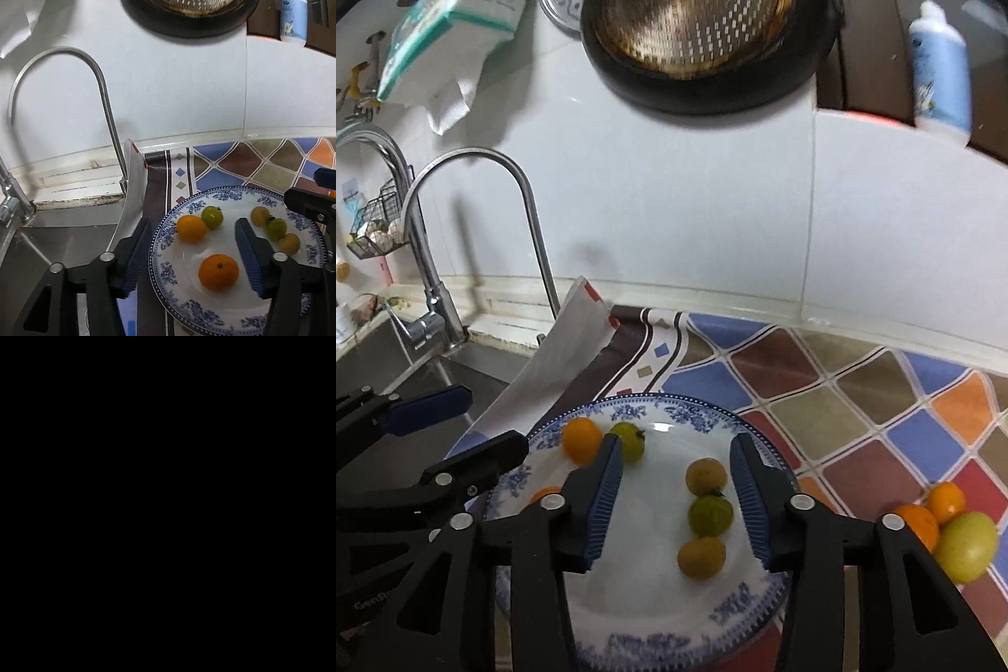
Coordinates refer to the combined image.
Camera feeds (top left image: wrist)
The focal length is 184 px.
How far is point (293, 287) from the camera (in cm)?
5.5
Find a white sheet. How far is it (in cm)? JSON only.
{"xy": [135, 187], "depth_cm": 25.7}
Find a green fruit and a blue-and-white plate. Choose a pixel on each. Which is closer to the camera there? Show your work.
Green fruit: pixel (212, 217), depth ≈ 22.0 cm
Blue-and-white plate: pixel (225, 321), depth ≈ 13.0 cm
Depths: 13.0 < 22.0
Closer to the camera: blue-and-white plate
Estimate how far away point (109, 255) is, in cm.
7.8
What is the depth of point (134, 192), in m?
0.249
